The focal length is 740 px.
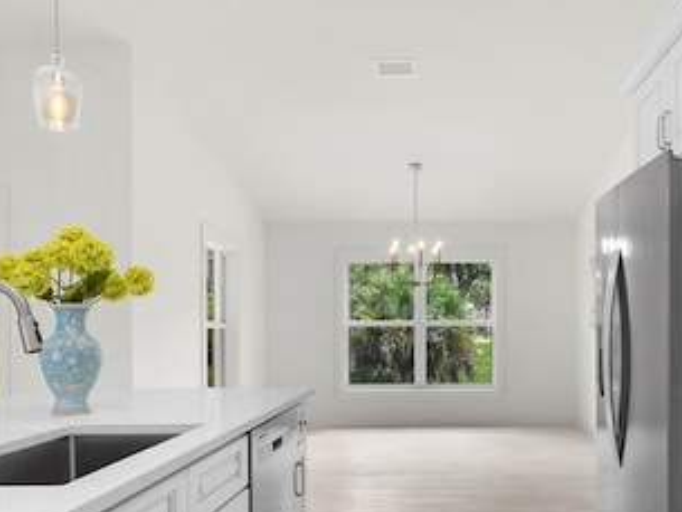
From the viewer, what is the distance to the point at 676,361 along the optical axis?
2260 millimetres

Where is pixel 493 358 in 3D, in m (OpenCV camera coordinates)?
(1.75, 1.18, 8.31)

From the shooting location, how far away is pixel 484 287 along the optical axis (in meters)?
8.49

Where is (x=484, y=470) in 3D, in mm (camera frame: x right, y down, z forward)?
(1115, 1672, 5580)

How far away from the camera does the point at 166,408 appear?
99.8 inches

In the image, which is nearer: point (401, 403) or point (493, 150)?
point (493, 150)

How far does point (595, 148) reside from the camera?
636cm

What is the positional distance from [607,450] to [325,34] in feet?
10.5

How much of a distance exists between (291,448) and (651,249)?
150cm

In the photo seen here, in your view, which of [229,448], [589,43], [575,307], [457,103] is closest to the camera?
[229,448]

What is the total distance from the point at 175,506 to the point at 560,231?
725cm

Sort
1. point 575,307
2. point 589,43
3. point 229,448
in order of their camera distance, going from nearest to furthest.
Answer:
point 229,448, point 589,43, point 575,307

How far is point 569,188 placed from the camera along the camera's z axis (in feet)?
24.0

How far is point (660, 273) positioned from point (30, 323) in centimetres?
183

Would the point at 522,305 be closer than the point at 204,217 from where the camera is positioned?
No

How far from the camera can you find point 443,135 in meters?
6.35

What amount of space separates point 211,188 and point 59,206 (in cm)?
187

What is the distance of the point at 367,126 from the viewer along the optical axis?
625 centimetres

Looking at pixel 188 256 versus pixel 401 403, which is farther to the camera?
pixel 401 403

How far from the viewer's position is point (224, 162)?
23.2 ft

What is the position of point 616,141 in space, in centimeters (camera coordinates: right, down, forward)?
(236, -98, 619)

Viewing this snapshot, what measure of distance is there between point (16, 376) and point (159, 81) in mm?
2144

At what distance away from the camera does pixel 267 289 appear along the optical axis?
8675 millimetres
